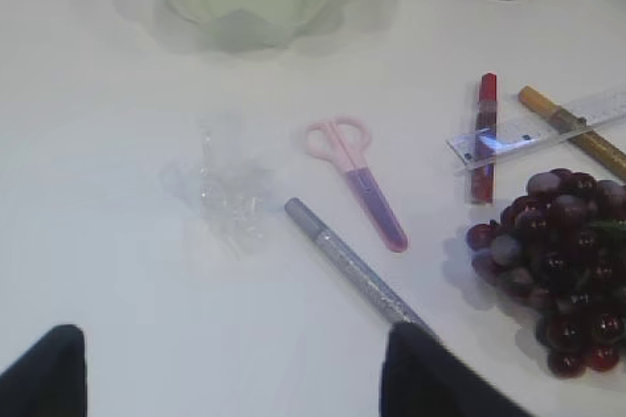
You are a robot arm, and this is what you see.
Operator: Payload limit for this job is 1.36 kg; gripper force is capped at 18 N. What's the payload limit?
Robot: 1.36 kg
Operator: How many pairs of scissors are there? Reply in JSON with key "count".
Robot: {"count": 1}
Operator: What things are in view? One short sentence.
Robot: There are pink scissors, silver, red and gold pens, a clear ruler, dark red grapes, some crumpled clear plastic and part of a pale green object.
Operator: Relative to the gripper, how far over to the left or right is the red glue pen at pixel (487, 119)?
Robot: right 193 millimeters
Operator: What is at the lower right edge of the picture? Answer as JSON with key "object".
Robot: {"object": "bunch of dark red grapes"}
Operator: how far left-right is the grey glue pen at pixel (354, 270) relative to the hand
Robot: right 78 millimeters
